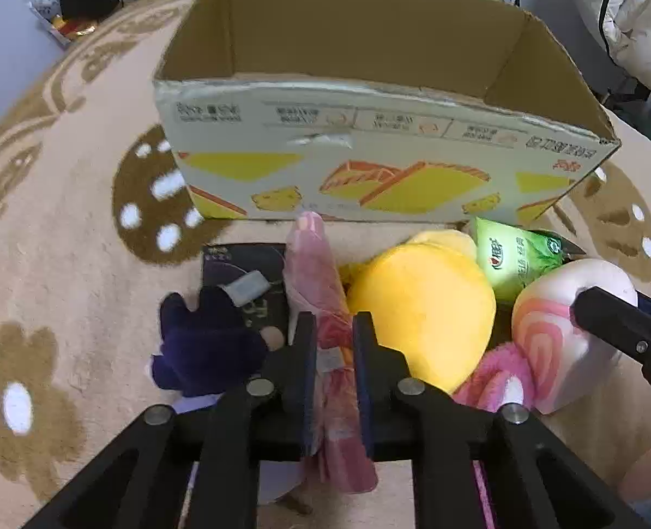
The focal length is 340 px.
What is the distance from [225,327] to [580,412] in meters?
0.246

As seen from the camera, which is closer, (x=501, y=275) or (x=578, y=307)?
(x=578, y=307)

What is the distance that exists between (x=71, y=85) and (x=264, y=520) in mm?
446

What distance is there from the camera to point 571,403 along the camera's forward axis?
18.0cm

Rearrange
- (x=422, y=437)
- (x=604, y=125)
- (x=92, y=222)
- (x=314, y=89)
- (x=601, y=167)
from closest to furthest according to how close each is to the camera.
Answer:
(x=422, y=437), (x=314, y=89), (x=604, y=125), (x=92, y=222), (x=601, y=167)

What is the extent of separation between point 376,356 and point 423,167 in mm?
104

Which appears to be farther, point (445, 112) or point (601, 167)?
point (601, 167)

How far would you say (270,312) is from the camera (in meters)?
0.169

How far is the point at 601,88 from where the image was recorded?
974mm

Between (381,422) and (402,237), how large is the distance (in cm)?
15.6

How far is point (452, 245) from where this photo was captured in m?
0.179

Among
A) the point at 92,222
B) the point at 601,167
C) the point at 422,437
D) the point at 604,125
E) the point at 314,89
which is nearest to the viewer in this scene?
the point at 422,437

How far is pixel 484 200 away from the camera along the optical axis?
0.190m

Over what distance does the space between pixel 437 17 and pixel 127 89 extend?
27.9 centimetres

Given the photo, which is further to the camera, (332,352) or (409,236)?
(409,236)

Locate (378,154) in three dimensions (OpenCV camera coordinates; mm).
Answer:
(25, -52, 151)

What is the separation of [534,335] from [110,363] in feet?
0.746

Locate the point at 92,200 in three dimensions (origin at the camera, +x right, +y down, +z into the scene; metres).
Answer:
(-0.169, -0.042, 0.198)

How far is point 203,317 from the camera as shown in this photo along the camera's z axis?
0.148 metres

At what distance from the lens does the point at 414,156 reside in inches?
5.94

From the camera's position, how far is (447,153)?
147 millimetres

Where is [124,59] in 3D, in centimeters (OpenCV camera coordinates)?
(-22.3, -21.7, 26.7)

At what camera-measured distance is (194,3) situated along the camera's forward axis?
12.4 centimetres
